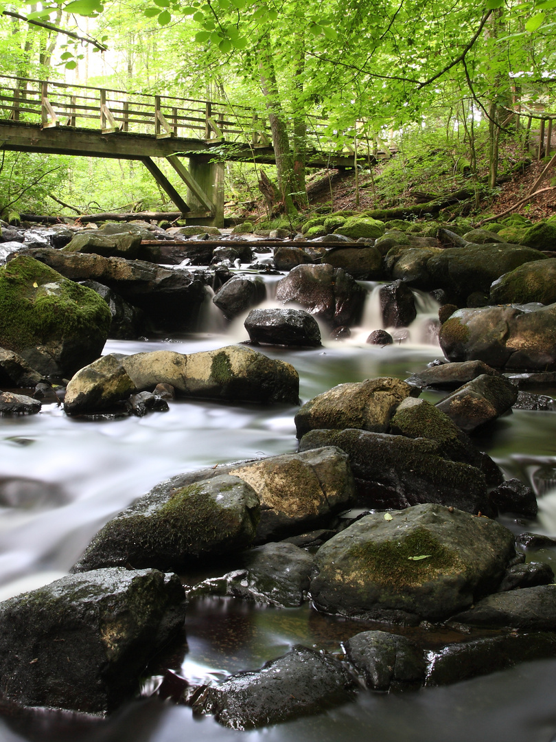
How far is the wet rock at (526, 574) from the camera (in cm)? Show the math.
Opposite edges: (500, 583), (554, 575)
True size ≈ 24.5 cm
Size in pixels = √((554 − 500)² + (583 − 575)²) = 55 px
Focal length ≈ 650 px
Depth = focal length × true size / size in pixels = 650 × 24.5 / 55 = 289.5 cm
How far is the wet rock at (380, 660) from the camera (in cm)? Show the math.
Opposite edges: (348, 658), (425, 658)
True size ≈ 28.5 cm
Size in pixels = 425 − 348 = 77 px
Depth = focal length × true size / size in pixels = 650 × 28.5 / 77 = 240.6 cm
